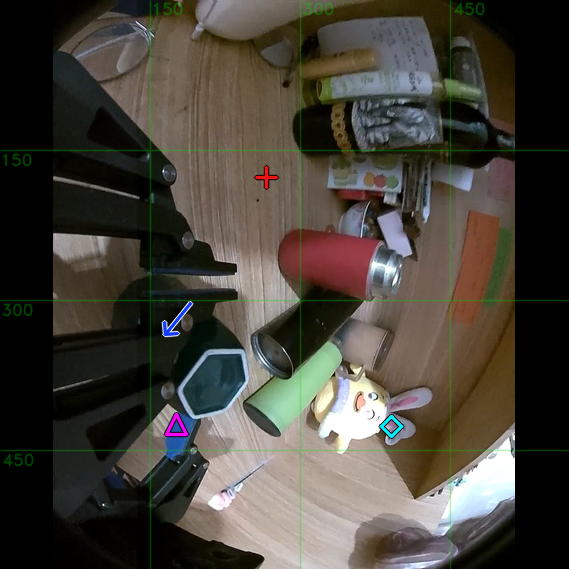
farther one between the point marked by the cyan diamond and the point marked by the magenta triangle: The point marked by the cyan diamond.
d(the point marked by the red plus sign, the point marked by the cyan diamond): 0.564 m.
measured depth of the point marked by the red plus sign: 0.203 m.
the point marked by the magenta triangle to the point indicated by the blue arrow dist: 0.101 m.
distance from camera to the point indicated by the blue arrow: 0.066 m.
